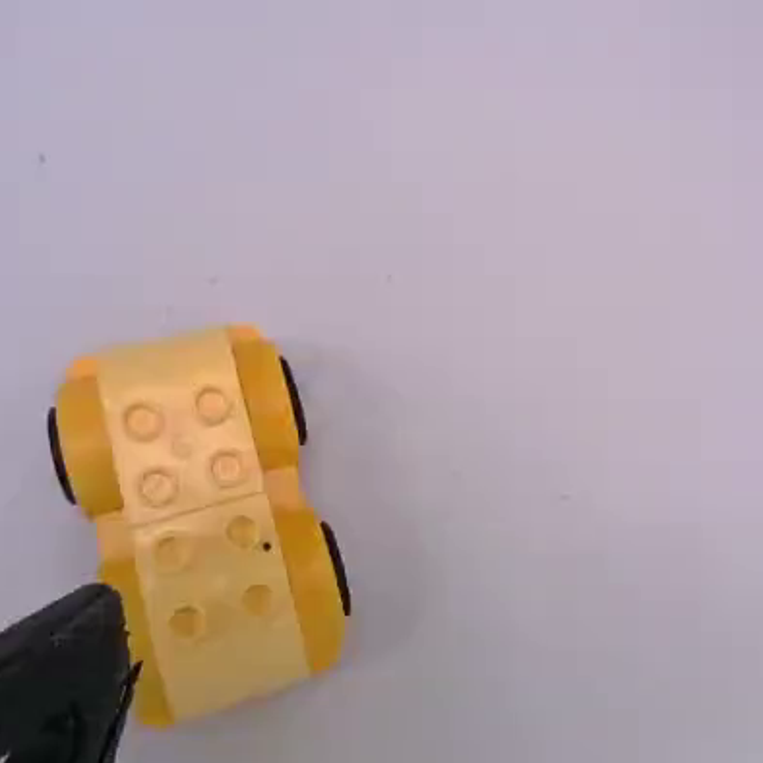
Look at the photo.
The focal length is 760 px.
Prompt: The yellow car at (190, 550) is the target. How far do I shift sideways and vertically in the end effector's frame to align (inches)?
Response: Left: 3 inches, then down: 2 inches

